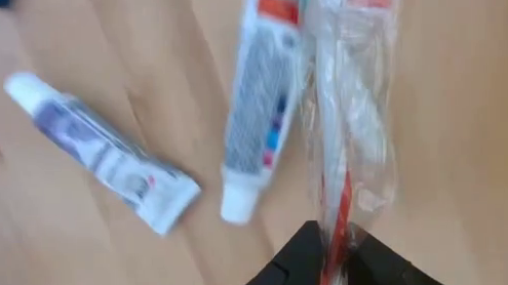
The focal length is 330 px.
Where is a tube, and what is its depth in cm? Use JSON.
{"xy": [155, 189], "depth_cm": 16.4}
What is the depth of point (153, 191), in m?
0.164
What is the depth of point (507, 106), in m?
0.139
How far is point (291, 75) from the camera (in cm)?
14.1
